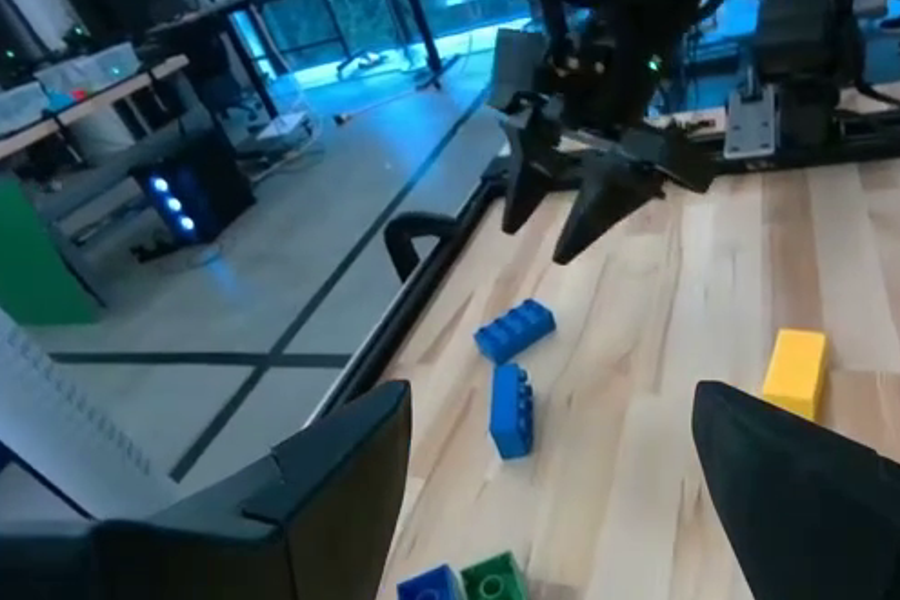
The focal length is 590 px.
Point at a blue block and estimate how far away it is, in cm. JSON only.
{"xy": [524, 326], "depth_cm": 50.6}
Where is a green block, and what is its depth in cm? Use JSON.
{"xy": [491, 577], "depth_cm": 32.8}
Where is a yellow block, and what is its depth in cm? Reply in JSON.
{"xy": [795, 377], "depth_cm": 36.6}
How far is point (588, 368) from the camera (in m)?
0.47
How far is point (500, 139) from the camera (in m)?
3.58
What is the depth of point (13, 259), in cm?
304.0
